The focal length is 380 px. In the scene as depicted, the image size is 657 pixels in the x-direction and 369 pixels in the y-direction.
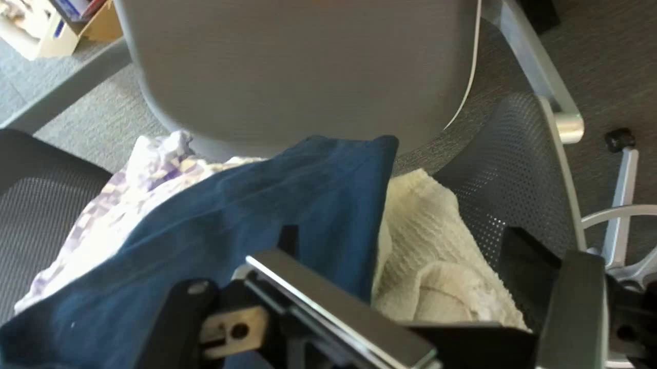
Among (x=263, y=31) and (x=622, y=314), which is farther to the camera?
(x=263, y=31)

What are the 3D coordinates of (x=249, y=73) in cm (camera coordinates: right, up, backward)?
(-10.9, 15.2, -50.6)

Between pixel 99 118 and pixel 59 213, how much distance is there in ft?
4.207

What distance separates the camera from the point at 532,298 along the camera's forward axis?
13.7cm

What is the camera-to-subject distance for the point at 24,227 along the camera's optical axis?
35.1cm

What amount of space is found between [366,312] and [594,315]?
55mm

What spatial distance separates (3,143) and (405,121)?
434 millimetres

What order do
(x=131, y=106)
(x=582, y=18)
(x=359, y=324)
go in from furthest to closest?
1. (x=131, y=106)
2. (x=582, y=18)
3. (x=359, y=324)

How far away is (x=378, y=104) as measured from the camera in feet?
1.570

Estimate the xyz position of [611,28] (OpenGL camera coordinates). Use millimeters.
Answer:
(782, 442, -1052)

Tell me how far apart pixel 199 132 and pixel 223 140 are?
0.124 feet

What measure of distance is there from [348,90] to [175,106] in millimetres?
254

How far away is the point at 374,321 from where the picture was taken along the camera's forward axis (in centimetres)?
8.4

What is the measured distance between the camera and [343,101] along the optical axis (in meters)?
0.487

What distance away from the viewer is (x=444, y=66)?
45.0 centimetres

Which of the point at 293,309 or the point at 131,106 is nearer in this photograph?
the point at 293,309

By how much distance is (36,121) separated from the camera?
45.3 cm

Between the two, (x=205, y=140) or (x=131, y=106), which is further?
(x=131, y=106)

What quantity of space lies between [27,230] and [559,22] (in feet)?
4.199

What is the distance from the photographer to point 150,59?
0.530 metres

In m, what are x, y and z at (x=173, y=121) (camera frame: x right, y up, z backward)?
(-0.230, 0.096, -0.552)

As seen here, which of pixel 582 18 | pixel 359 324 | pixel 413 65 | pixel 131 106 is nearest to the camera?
pixel 359 324

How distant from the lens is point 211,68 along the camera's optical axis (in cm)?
51.7
